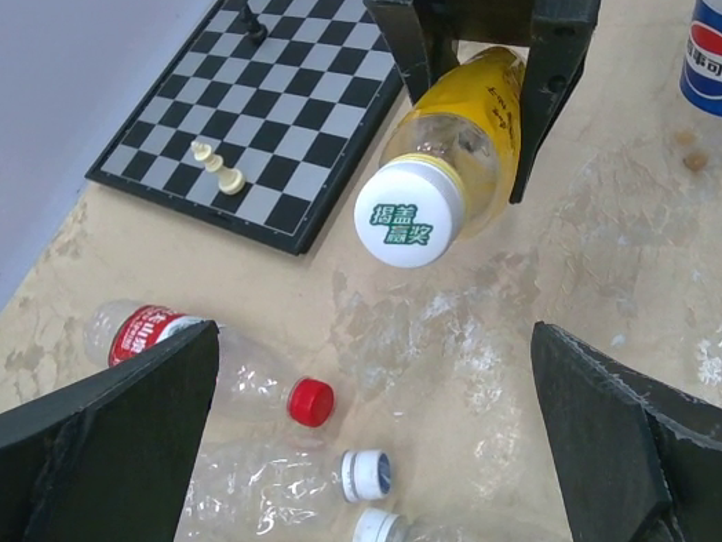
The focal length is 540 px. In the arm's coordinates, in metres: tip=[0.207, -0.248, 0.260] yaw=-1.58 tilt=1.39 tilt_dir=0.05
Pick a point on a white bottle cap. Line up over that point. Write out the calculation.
White bottle cap: at (374, 526)
Where the gripper would land: (510, 469)
Error right in the picture ≈ -0.076 m
Error up in the picture ≈ -0.033 m
Picture right, in the arm's axes = (cos(yaw), sin(yaw)) = (cos(-1.58), sin(-1.58)) = (-0.009, -1.000)
Picture up, in the arm's axes = (-sin(yaw), cos(yaw)) = (1.000, -0.009)
Move = error right * picture right + error up * picture up = -0.076 * (-0.009, -1.000) + (-0.033) * (1.000, -0.009) = (-0.032, 0.076) m
Goal = tip + move = (0.207, -0.248) + (-0.032, 0.076) = (0.175, -0.172) m
Distance to move = sqrt((-0.032)^2 + 0.076^2) = 0.082 m
Lined up before the move (within 0.02 m)? 0.082 >= 0.02, so no
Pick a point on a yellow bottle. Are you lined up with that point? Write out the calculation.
Yellow bottle: at (441, 182)
Where the gripper would land: (510, 469)
Error right in the picture ≈ 0.025 m, ignoring height (the point only appears left of the landing spot because of the viewpoint)
Error up in the picture ≈ 0.038 m
Picture right, in the arm's axes = (cos(yaw), sin(yaw)) = (cos(-1.58), sin(-1.58)) = (-0.009, -1.000)
Picture up, in the arm's axes = (-sin(yaw), cos(yaw)) = (1.000, -0.009)
Move = error right * picture right + error up * picture up = 0.025 * (-0.009, -1.000) + 0.038 * (1.000, -0.009) = (0.038, -0.025) m
Goal = tip + move = (0.207, -0.248) + (0.038, -0.025) = (0.245, -0.273) m
Distance to move = sqrt(0.038^2 + (-0.025)^2) = 0.045 m
Lined up (within 0.02 m)? 0.045 >= 0.02, so no
